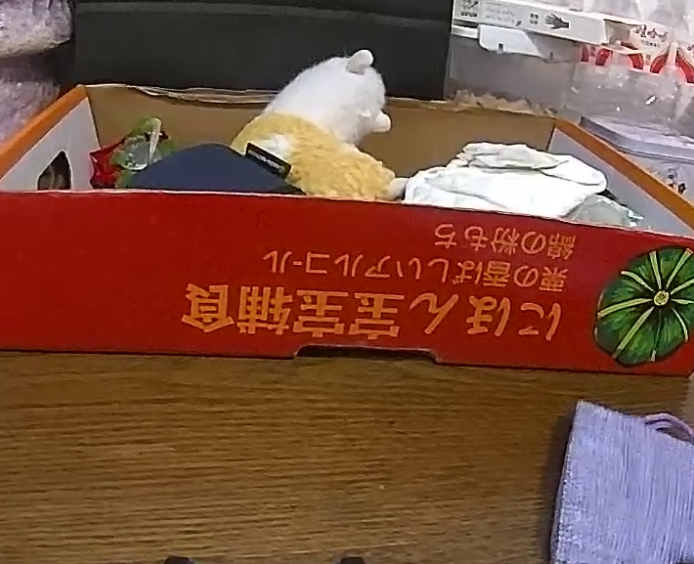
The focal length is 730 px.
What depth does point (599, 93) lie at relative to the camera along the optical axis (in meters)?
0.60

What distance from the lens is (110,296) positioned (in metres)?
0.27

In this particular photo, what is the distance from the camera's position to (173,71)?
0.47 meters

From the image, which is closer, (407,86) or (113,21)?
(113,21)

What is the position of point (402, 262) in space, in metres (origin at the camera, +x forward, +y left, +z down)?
(0.277, -0.021, -0.008)

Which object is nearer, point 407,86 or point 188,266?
point 188,266

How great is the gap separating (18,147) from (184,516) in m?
0.20

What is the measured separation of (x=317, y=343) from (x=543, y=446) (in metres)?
0.10

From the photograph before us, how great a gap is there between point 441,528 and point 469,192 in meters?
0.17

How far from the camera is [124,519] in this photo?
0.20 metres

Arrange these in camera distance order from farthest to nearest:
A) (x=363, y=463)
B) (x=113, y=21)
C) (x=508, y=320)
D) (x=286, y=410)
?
(x=113, y=21), (x=508, y=320), (x=286, y=410), (x=363, y=463)

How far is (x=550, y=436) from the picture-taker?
269 mm

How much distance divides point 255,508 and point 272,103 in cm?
27.0

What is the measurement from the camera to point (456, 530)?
8.53 inches

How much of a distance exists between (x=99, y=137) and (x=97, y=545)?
33.2 centimetres

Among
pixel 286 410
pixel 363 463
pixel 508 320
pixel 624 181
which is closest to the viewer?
pixel 363 463

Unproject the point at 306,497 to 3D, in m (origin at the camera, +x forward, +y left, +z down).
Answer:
(0.223, 0.012, 0.068)

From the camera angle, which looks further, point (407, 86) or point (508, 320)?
point (407, 86)

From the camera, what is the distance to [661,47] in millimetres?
597

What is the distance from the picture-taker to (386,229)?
0.886 ft

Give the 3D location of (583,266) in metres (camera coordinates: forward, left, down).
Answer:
(0.287, -0.096, -0.008)

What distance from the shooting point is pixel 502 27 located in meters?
0.51

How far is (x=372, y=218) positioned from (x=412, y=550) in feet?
0.39
